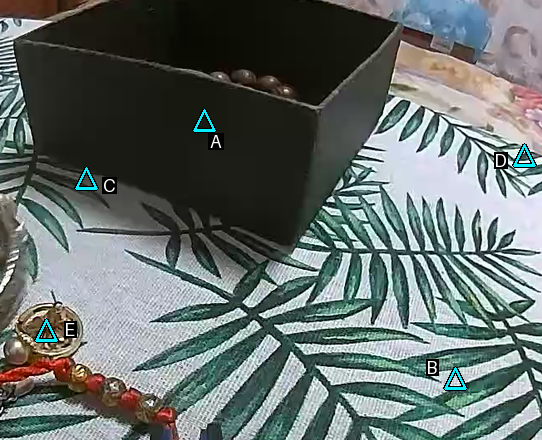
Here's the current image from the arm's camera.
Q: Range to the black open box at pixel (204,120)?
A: 0.17 metres.
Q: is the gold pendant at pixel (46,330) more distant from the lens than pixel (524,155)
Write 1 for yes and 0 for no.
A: 0
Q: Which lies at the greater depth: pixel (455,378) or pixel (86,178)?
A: Pixel (86,178).
